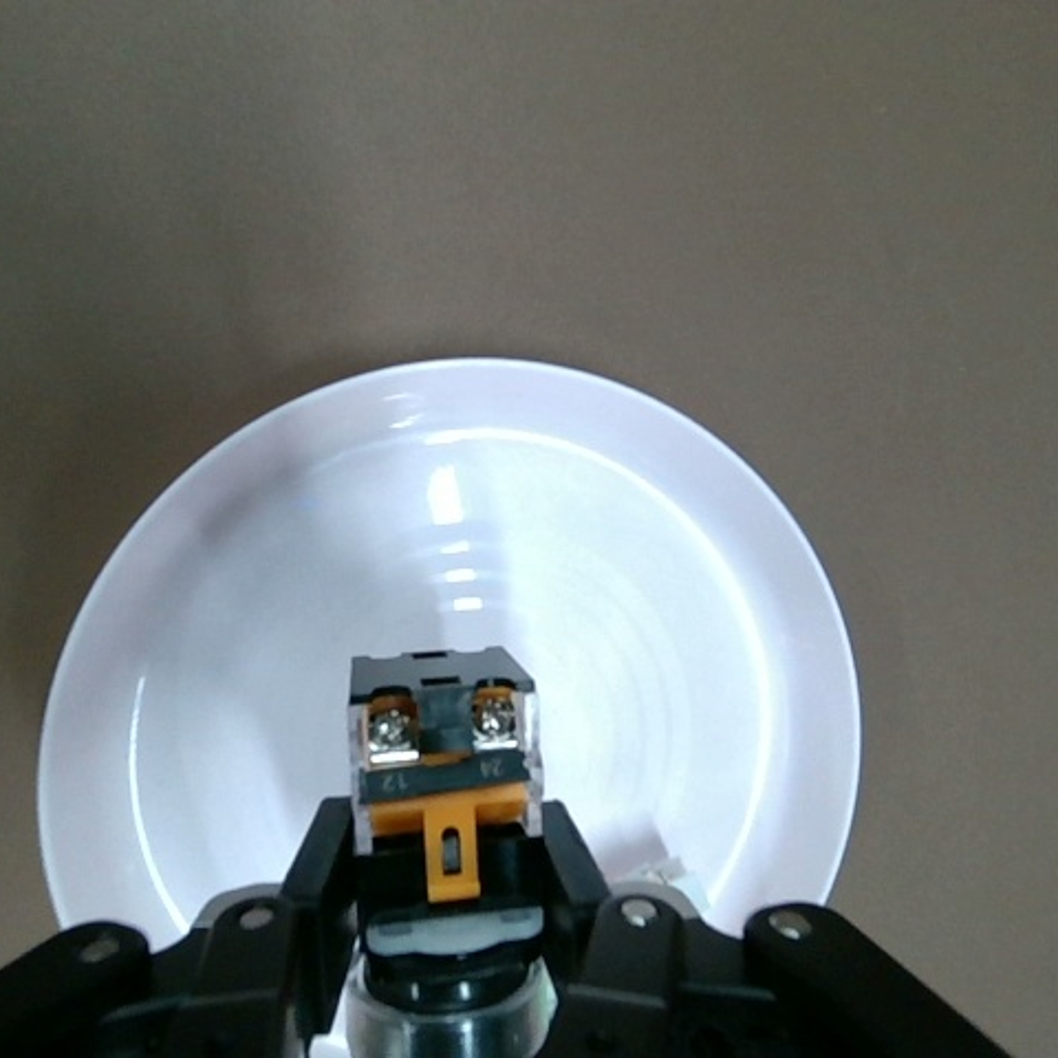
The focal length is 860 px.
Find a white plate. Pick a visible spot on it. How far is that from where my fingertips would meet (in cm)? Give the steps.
Where the fingertips would meet: pixel (447, 843), depth ≈ 16.4 cm
White plate: pixel (466, 505), depth ≈ 19.3 cm
Forward = object depth - fingertip depth = 19.3 - 16.4 = 2.9 cm
Right of the fingertips ≈ 0.2 cm
Down from the fingertips ≈ -6.6 cm
Straight-line distance = sqrt(forward^2 + right^2 + down^2) = sqrt(2.9^2 + 0.2^2 + (-6.6)^2) = 7.2 cm
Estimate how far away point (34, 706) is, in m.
0.183
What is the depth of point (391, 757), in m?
0.128
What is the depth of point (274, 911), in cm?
11.8
